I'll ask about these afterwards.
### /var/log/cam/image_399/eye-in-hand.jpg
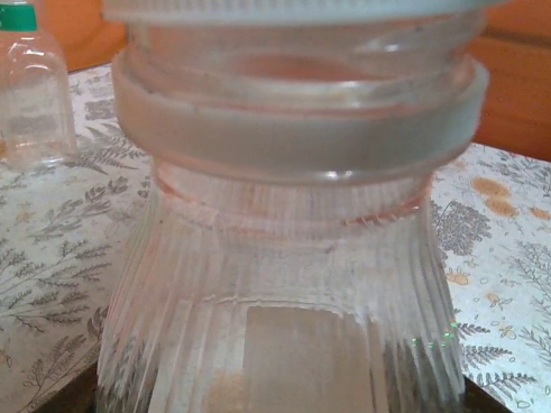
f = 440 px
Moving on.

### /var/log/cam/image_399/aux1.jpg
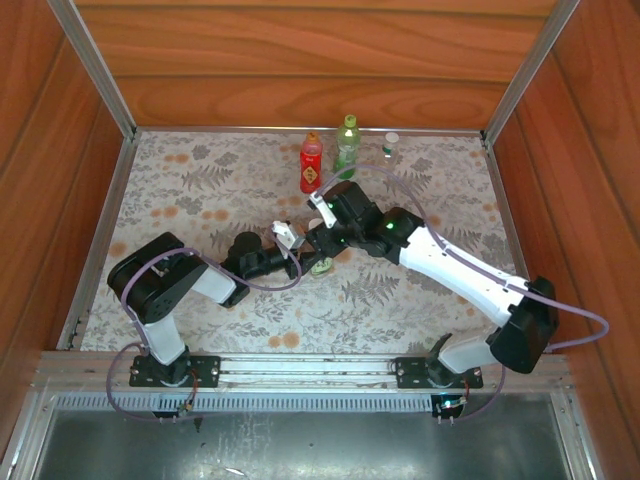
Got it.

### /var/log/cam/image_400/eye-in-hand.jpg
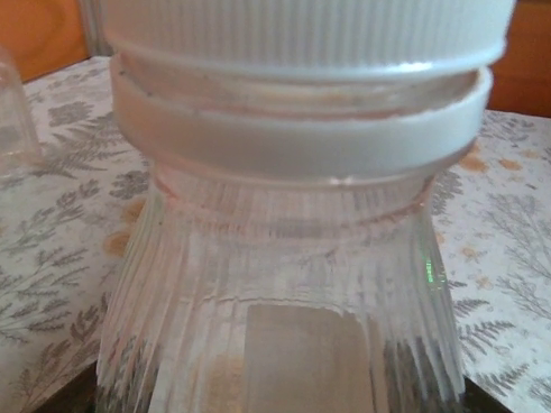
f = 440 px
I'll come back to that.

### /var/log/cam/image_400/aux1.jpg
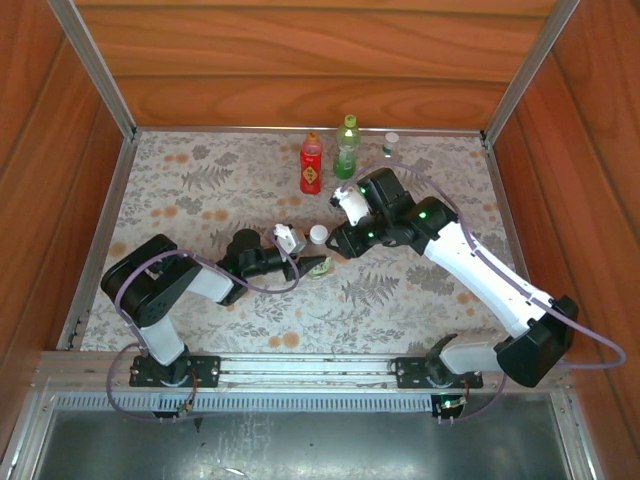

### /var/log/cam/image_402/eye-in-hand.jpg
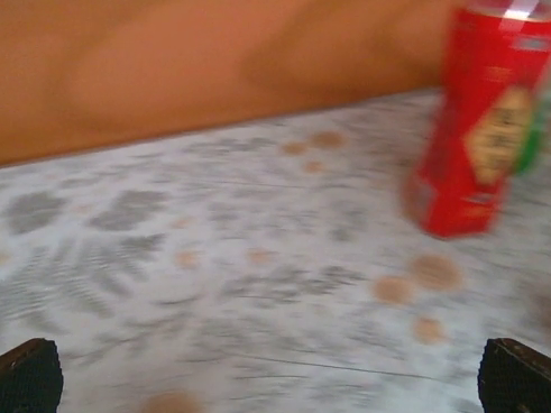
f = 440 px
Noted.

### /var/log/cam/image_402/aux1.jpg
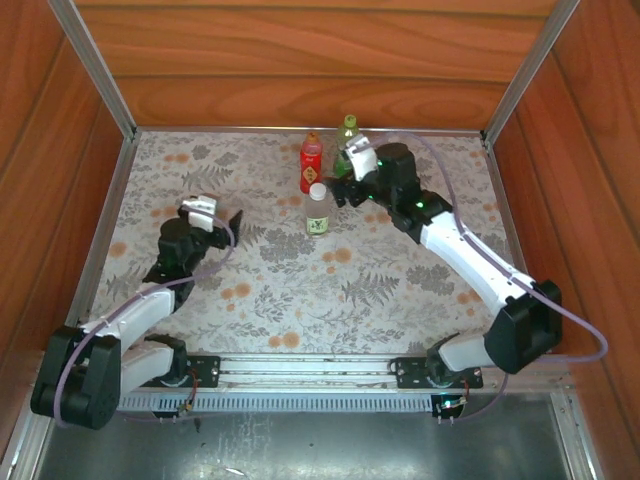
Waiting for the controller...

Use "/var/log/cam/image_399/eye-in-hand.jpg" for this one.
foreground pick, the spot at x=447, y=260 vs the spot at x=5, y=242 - The spot at x=5, y=242
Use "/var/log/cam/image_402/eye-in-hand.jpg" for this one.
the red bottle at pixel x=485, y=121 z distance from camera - 291 millimeters
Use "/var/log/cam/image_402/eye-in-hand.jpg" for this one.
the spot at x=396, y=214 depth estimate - 388 millimeters
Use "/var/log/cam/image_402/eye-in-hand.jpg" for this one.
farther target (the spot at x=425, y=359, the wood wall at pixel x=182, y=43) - The wood wall at pixel x=182, y=43
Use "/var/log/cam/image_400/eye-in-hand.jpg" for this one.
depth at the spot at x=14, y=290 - 270 millimeters
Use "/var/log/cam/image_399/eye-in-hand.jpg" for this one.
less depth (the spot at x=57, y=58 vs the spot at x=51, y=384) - The spot at x=51, y=384
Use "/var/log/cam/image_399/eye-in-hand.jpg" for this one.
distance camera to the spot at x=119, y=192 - 366 millimeters
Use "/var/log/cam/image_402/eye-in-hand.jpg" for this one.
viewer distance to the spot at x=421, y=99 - 559 millimeters
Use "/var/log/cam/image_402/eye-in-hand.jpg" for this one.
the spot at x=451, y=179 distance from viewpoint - 325 millimeters
